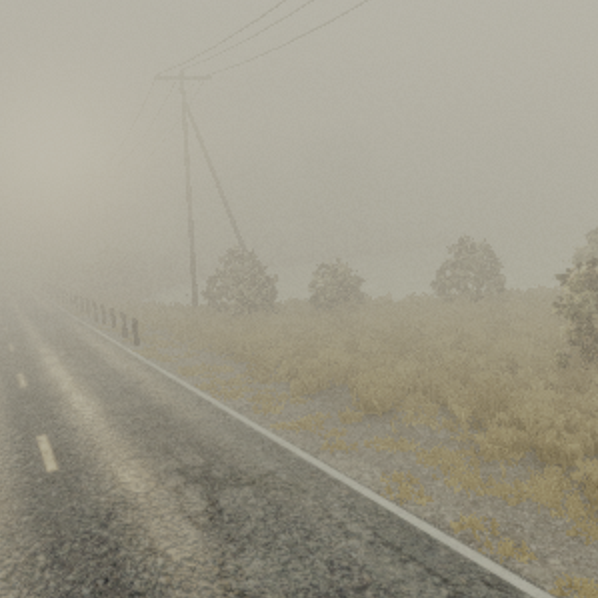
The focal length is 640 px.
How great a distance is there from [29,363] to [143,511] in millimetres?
13716

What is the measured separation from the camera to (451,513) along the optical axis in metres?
8.63

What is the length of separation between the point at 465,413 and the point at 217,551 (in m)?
5.50

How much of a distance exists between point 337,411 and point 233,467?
12.0 ft

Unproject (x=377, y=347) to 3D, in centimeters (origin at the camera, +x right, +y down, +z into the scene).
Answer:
(195, 116, 1772)

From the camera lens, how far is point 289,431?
484 inches

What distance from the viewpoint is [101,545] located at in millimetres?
7832

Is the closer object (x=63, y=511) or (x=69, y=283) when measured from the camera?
(x=63, y=511)

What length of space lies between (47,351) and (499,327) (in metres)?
15.1

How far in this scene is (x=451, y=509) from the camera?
344 inches

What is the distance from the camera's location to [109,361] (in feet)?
65.3

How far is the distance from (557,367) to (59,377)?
1258cm

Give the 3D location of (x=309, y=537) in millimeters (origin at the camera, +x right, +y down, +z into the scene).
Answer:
(47, 2617, 7797)

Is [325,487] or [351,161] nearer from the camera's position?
[325,487]

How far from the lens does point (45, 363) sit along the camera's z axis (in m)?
20.3

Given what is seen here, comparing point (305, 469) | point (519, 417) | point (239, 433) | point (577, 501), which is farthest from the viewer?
point (239, 433)

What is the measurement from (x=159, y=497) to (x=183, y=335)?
1499 centimetres

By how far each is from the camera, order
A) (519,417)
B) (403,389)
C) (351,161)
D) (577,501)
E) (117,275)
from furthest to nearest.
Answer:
(351,161) > (117,275) > (403,389) > (519,417) > (577,501)

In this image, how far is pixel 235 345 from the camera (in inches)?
821

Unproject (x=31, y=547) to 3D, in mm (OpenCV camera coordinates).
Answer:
(-3260, 2928, 7915)

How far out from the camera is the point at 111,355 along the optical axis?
21.0 meters

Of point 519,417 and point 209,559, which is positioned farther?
point 519,417

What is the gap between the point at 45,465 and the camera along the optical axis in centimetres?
1072
